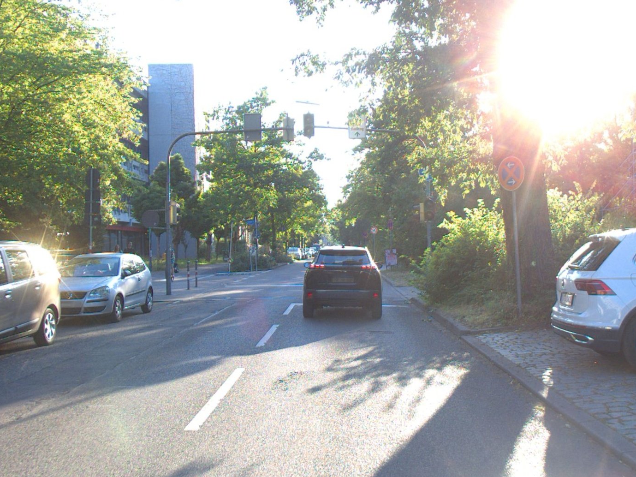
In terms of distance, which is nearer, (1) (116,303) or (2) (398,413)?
(2) (398,413)

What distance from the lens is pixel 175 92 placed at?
260 ft

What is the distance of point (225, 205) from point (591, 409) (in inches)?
1896

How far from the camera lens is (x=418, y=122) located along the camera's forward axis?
12.8 meters

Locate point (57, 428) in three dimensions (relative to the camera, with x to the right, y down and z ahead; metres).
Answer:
(-2.26, 1.57, 6.57)

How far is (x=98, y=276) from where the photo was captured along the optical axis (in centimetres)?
1826

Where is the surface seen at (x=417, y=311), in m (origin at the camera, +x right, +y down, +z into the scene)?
(2.60, 1.80, 19.25)

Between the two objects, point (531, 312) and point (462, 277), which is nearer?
point (531, 312)

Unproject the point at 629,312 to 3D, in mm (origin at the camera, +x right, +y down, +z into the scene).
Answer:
(3546, 803, 8318)

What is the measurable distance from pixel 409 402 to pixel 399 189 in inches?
1401

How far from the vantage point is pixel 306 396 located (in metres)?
7.75

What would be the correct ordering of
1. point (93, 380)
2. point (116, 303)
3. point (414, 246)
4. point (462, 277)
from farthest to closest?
point (414, 246) → point (462, 277) → point (116, 303) → point (93, 380)

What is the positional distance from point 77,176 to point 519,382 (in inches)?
685

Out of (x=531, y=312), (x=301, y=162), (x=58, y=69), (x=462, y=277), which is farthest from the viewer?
(x=301, y=162)

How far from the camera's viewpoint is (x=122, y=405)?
750cm

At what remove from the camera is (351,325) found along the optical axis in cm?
1515

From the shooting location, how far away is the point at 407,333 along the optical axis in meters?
14.0

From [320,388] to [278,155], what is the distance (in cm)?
5135

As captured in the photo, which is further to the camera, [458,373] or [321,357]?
[321,357]

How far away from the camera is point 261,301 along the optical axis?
22245 millimetres

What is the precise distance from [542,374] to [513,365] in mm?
967

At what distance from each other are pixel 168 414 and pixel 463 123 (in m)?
9.28

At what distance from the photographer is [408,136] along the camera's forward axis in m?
14.4
